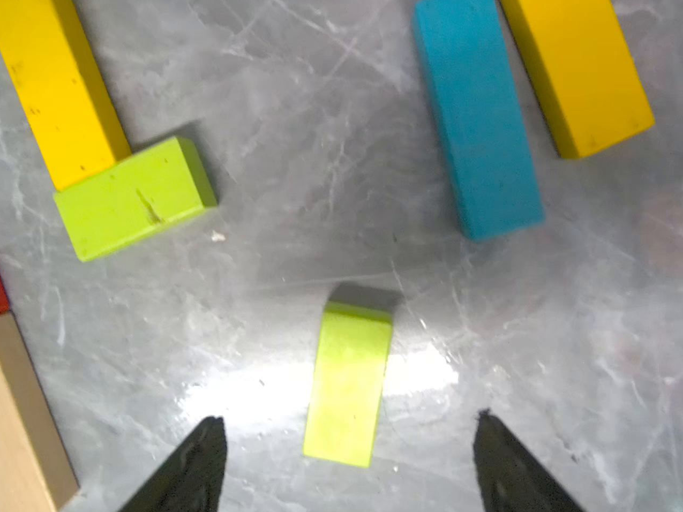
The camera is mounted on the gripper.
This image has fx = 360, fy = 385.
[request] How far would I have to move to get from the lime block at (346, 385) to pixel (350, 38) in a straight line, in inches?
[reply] 5.4
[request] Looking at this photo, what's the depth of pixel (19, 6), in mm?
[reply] 139
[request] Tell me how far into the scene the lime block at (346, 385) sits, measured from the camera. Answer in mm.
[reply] 154
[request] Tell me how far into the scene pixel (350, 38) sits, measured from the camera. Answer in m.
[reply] 0.148
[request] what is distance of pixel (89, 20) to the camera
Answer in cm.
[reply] 15.2
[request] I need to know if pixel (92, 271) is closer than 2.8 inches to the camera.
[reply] No.
